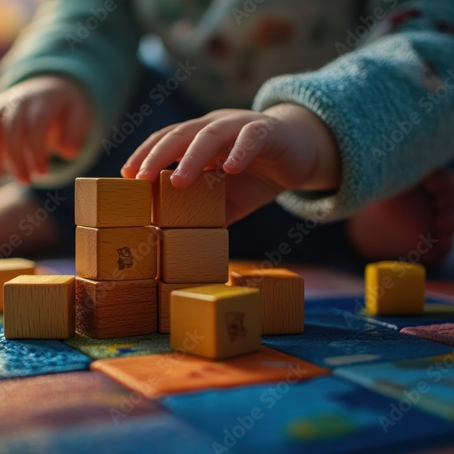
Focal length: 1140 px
| object width the yellow wooden block at (216, 321) | 3.7 centimetres |
| true distance the dark blue pants at (268, 220) to the yellow wooden block at (216, 321) | 32.9 centimetres |
